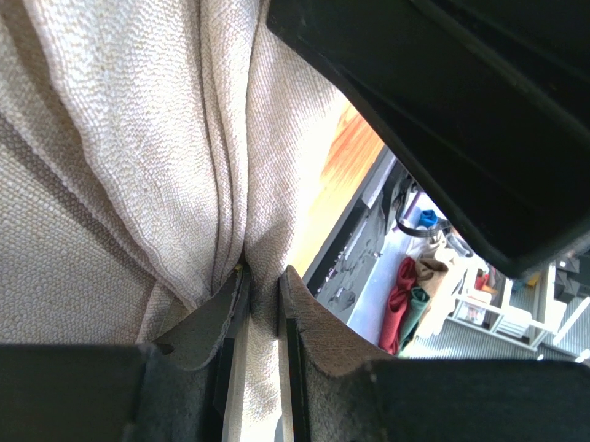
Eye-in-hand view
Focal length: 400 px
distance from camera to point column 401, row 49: 3.2 inches.
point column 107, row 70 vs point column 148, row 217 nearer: Point column 107, row 70.
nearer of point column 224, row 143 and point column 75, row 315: Point column 75, row 315.
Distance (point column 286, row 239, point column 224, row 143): 1.6 inches.
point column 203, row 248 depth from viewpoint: 4.8 inches.
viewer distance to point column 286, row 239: 5.3 inches.
